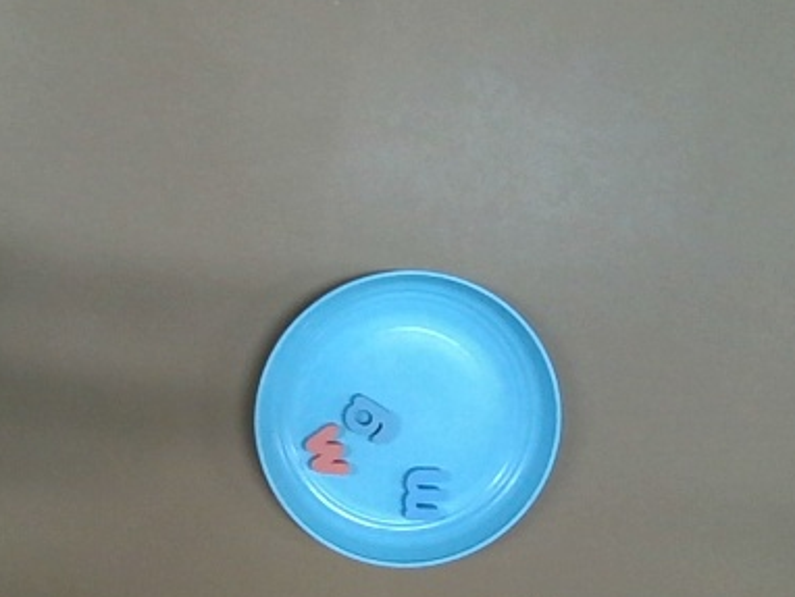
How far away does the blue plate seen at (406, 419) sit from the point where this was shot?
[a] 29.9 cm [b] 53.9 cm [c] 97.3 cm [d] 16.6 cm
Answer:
[b] 53.9 cm
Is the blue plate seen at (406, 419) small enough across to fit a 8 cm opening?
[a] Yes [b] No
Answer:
[b] No
